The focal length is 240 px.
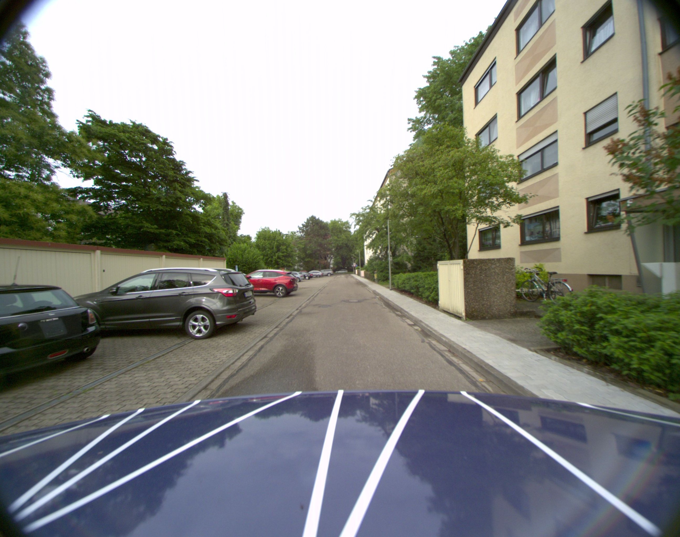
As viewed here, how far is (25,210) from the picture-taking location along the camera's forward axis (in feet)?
27.0

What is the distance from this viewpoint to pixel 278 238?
154ft

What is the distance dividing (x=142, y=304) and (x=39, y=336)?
2071mm

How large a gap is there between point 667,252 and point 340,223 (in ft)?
249

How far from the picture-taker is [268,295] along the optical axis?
15.6 metres

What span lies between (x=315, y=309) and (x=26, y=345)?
24.8 feet

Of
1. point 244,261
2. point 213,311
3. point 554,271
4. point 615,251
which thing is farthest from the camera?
point 244,261

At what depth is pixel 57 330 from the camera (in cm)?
369

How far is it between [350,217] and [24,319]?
76.8 ft

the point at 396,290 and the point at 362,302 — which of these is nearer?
the point at 362,302

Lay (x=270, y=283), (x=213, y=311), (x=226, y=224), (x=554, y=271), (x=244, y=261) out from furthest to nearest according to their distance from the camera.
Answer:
(x=226, y=224) > (x=244, y=261) > (x=270, y=283) > (x=554, y=271) > (x=213, y=311)

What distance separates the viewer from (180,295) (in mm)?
5615

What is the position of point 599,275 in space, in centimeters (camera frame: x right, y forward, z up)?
(790, 731, -13)

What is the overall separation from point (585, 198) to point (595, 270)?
2332 millimetres

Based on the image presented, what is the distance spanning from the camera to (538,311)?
694 cm

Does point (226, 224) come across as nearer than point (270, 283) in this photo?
No

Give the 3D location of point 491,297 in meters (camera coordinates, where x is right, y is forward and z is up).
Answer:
(3.71, 5.89, -0.65)

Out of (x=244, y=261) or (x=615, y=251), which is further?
(x=244, y=261)

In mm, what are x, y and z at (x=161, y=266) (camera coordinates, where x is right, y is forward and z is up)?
(-7969, 10565, 210)

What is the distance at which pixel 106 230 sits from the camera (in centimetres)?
1437

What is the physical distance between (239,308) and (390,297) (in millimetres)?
8183

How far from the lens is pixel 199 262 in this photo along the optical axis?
44.1 feet

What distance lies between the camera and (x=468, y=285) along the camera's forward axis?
19.4ft
